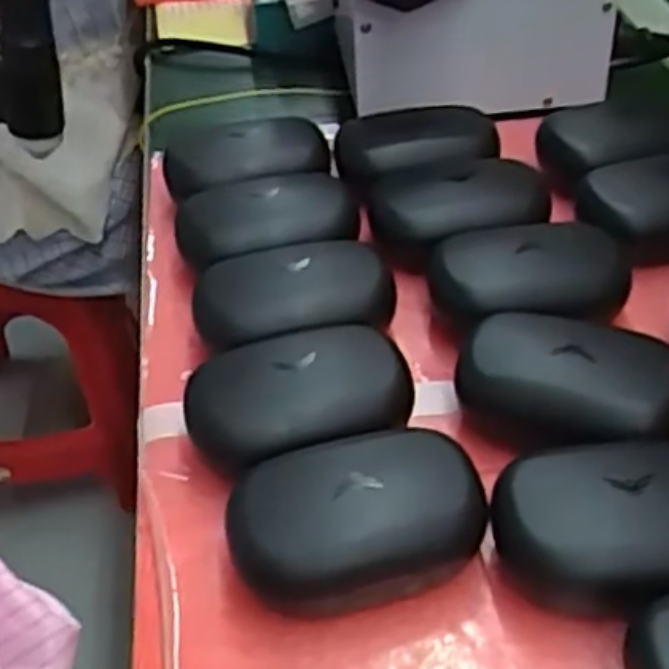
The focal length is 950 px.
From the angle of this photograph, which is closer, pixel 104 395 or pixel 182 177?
pixel 182 177

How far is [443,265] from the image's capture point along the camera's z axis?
414 millimetres

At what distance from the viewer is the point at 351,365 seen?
14.43 inches

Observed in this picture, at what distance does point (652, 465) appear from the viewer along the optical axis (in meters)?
0.31

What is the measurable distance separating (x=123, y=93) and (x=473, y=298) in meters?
0.71

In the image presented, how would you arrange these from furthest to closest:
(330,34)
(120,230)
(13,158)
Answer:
(120,230), (13,158), (330,34)

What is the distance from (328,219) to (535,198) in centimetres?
10.1

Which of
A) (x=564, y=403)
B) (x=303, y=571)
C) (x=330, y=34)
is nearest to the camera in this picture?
(x=303, y=571)

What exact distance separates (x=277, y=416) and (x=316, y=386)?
0.063ft

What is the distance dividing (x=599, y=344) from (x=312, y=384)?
0.360 feet

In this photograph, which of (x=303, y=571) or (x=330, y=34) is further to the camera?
(x=330, y=34)

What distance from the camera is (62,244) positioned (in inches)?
39.57

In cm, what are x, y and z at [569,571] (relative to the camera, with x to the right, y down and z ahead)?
(7.5, 7.5, 30.2)

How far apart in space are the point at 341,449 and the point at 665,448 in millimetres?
111

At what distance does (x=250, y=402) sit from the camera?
35.2cm

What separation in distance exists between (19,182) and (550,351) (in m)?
0.72

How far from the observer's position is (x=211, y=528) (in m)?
0.35

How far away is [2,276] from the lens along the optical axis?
104.9cm

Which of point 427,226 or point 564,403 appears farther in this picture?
point 427,226

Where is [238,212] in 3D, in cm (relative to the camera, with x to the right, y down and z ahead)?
(-4.6, -5.8, 45.6)

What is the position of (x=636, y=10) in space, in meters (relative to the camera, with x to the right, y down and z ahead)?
(0.180, -0.193, 0.559)

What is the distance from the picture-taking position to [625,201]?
0.44 metres

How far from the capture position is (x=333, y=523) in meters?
0.31
